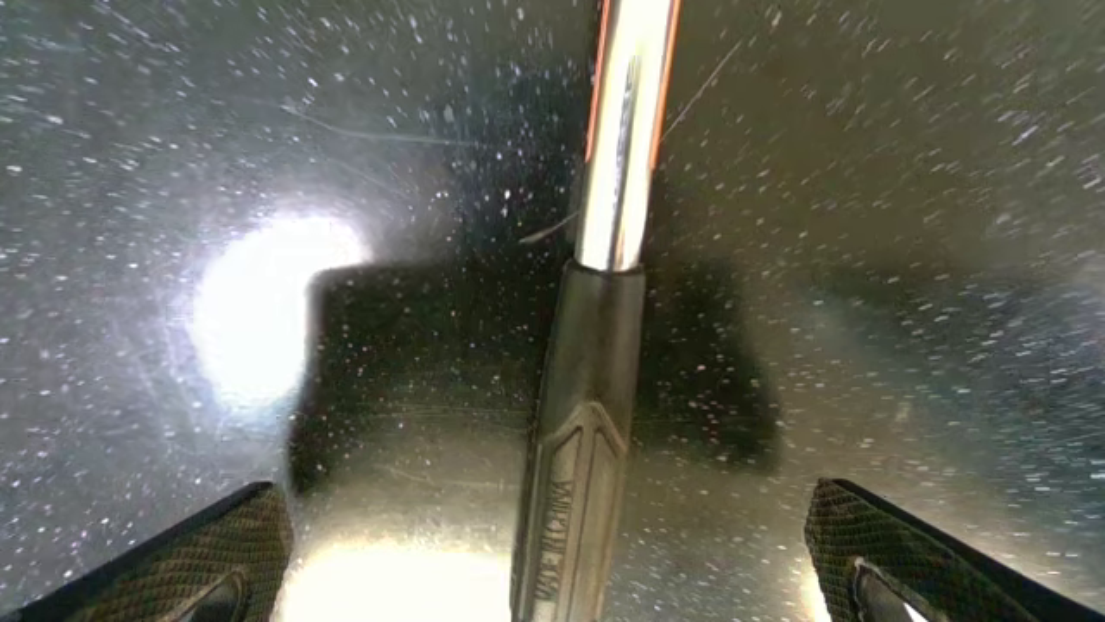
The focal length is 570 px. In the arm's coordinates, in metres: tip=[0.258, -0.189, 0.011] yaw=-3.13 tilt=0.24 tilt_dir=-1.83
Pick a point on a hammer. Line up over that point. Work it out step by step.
Hammer: at (584, 374)
Going straight down, the gripper lands at: (550, 490)
Offset right in the picture ≈ 0.004 m
Offset up in the picture ≈ 0.024 m
Picture right, in the arm's axes = (cos(yaw), sin(yaw)) = (cos(-3.13), sin(-3.13)) = (-1.000, -0.012)
Picture up, in the arm's axes = (-sin(yaw), cos(yaw)) = (0.012, -1.000)
Move = offset right · picture right + offset up · picture up = 0.004 · (-1.000, -0.012) + 0.024 · (0.012, -1.000) = (-0.004, -0.024) m
New position = tip + move = (0.258, -0.189) + (-0.004, -0.024) = (0.254, -0.213) m
Distance to move = √((-0.004)² + (-0.024)²) = 0.024 m
Lined up already (within 0.02 m)? 0.024 ≥ 0.02, so no
